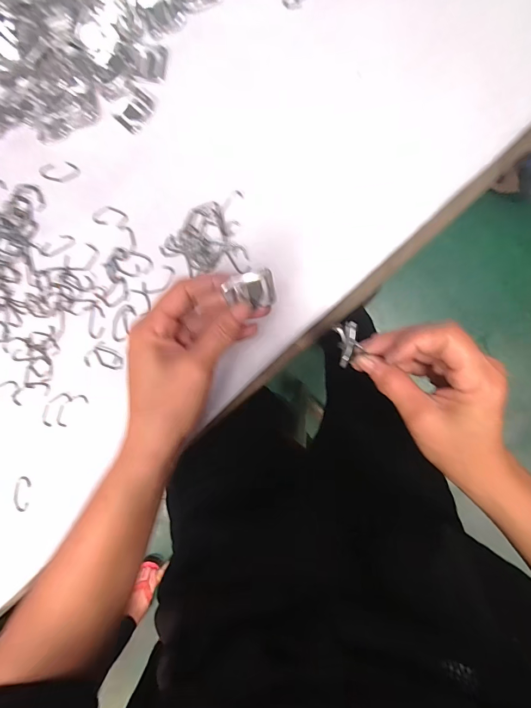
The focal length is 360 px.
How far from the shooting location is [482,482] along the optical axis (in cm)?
22.9

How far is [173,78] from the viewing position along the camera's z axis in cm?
32.6

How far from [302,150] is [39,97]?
25.0 cm

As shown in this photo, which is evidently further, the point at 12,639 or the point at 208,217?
the point at 208,217

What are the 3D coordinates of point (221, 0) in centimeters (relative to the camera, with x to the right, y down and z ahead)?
(-3.9, -31.4, 31.7)

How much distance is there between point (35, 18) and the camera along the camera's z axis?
32.3cm

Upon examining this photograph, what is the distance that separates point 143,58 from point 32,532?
1.540 ft

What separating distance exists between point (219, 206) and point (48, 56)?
20.7 cm

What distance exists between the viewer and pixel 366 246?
313 mm

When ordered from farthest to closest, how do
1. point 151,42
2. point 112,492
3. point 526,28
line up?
point 151,42
point 526,28
point 112,492

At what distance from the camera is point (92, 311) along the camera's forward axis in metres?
0.344

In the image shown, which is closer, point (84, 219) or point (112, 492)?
point (112, 492)

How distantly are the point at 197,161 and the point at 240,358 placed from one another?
0.183 metres

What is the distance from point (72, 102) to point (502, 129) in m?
0.374

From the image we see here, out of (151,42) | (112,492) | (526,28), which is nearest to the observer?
(112,492)

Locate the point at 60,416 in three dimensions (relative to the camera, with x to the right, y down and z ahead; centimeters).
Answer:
(-20.0, 6.1, 34.8)

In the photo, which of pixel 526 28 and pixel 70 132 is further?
pixel 70 132

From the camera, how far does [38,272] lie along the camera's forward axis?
1.148ft

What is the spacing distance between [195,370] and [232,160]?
20.7cm

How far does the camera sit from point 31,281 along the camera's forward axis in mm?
351

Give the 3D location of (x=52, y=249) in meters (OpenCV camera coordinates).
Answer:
(-0.208, -0.102, 0.349)

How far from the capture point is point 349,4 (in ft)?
0.985

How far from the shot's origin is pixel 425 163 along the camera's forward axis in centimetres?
30.0
